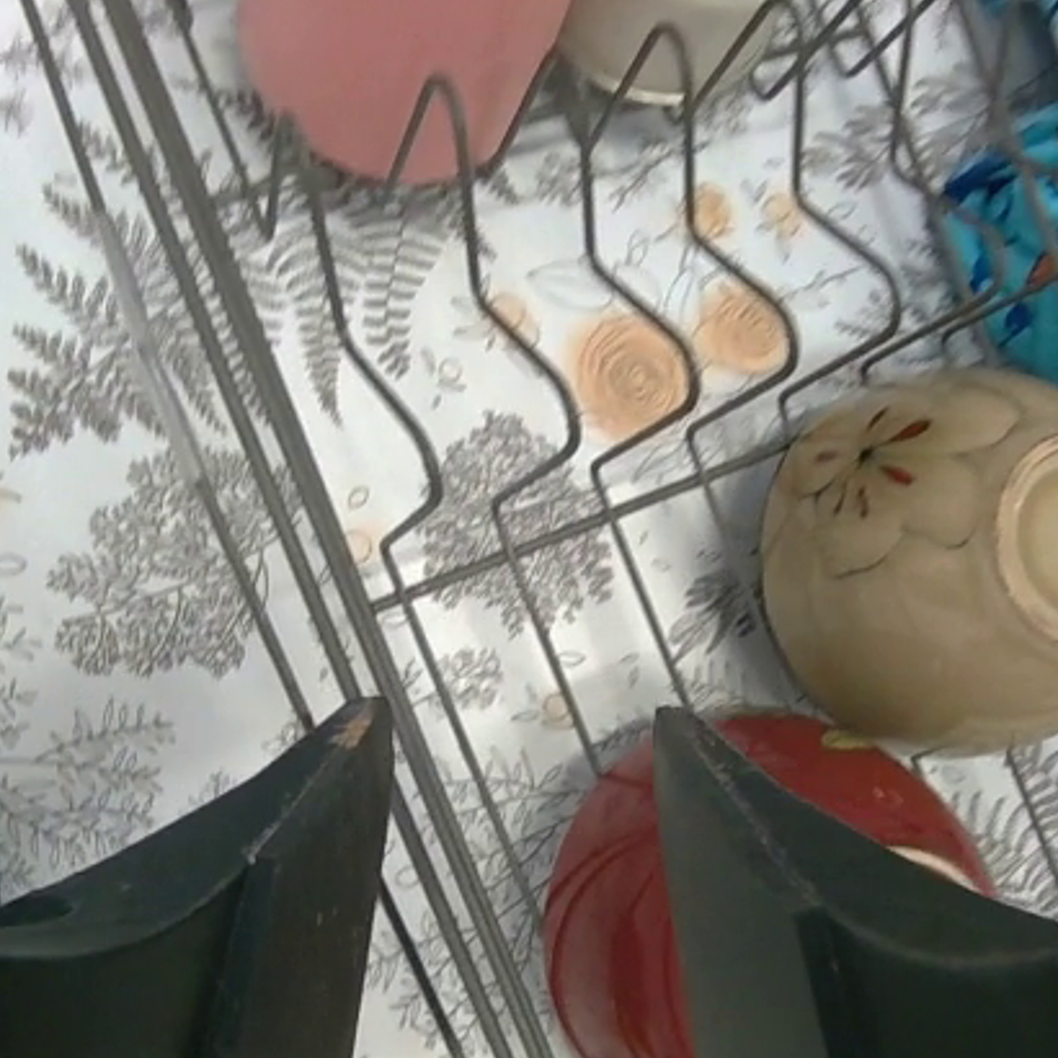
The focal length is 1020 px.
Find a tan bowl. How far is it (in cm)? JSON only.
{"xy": [971, 543], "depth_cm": 23.4}
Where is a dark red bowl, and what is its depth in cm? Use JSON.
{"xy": [610, 938], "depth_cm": 22.8}
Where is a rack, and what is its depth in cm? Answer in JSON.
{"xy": [489, 550], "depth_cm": 28.6}
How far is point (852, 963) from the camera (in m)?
0.062
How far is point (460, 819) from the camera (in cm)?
27.9
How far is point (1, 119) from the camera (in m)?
0.260
